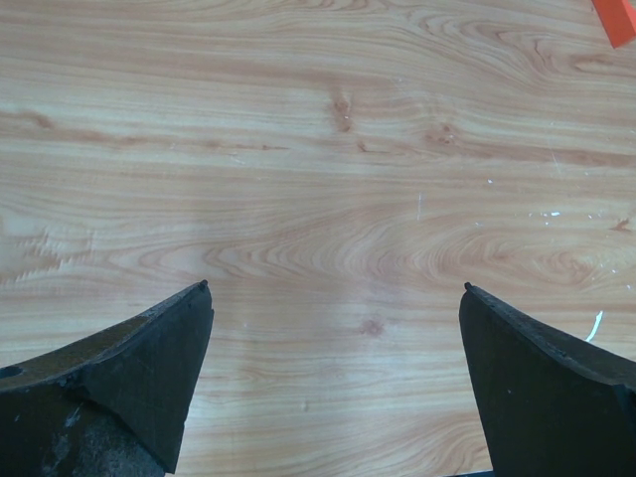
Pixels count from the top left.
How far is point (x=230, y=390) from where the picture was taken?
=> About 30.0 centimeters
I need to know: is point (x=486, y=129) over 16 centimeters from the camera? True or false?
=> True
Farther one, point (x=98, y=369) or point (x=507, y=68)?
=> Point (x=507, y=68)
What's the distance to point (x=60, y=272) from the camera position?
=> About 28.7 centimeters
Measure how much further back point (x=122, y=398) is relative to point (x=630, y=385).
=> About 2.3 centimeters
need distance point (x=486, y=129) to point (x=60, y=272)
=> About 34.5 centimeters
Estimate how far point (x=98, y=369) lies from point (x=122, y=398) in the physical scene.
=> About 1.1 centimeters
